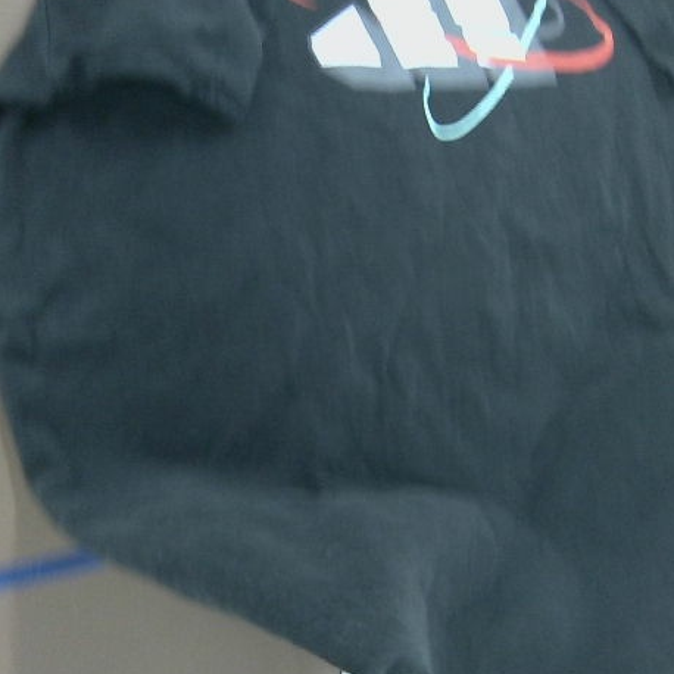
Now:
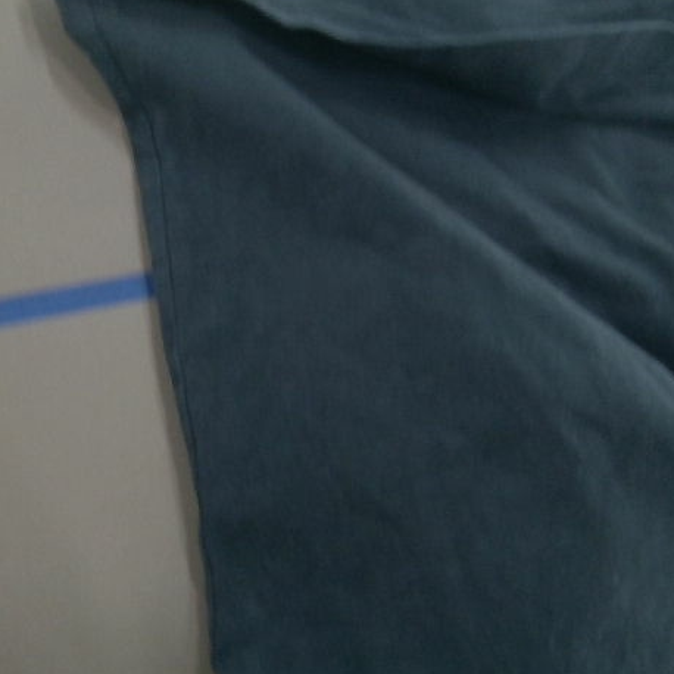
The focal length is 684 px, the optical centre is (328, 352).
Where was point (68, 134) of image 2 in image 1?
out of view
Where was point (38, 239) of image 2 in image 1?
out of view
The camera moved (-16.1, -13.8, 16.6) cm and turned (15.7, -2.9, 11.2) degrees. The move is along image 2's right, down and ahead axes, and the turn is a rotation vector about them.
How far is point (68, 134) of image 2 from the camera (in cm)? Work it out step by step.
In image 1: out of view, so can't triangulate
Depth ≈ 23.7 cm
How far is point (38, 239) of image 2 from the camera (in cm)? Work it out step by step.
In image 1: out of view, so can't triangulate
Depth ≈ 22.1 cm
